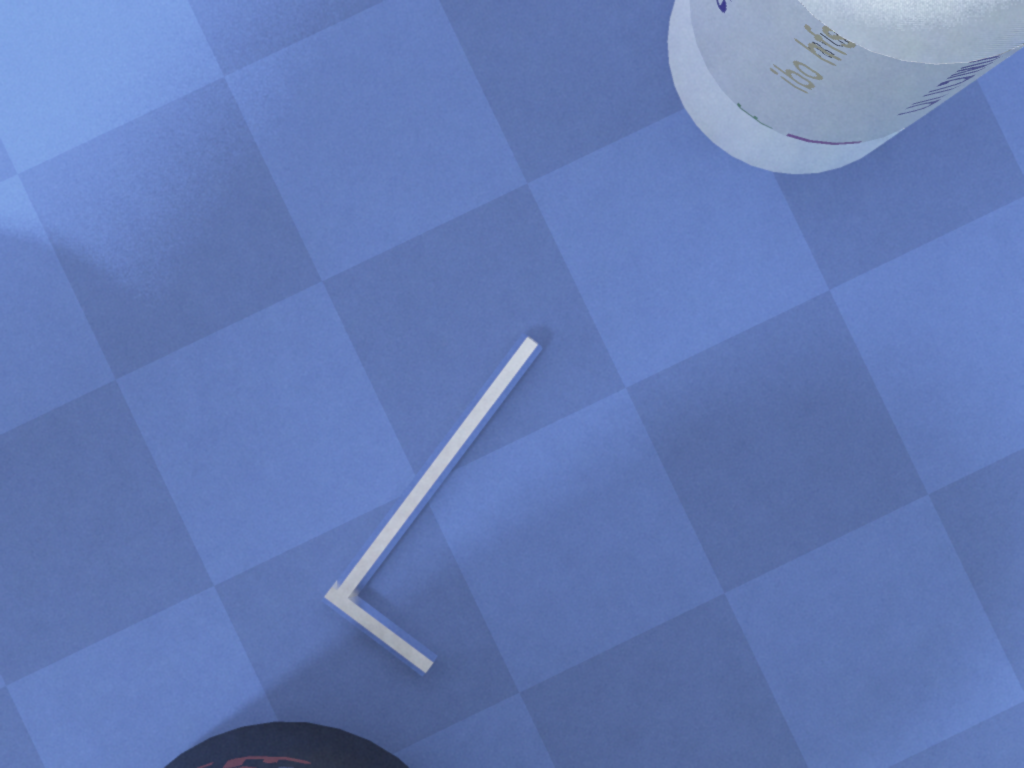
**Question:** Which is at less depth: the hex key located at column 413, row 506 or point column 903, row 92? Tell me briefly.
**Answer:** Point column 903, row 92, I think.

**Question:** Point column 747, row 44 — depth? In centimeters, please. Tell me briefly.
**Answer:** Point column 747, row 44 sits about 29.2 cm away.

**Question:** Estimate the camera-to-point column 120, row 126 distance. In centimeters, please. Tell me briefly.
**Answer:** It's about 36.6 cm away.

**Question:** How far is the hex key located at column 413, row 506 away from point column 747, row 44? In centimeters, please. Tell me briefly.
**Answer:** Roughly 13.0 cm in a straight line.

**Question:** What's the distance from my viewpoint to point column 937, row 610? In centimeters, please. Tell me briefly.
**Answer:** Roughly 36.7 cm.

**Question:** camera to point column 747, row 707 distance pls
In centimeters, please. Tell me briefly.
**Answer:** It's roughly 36.6 cm from the lens.

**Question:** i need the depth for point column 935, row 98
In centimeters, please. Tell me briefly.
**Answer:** Looks like 28.8 cm.

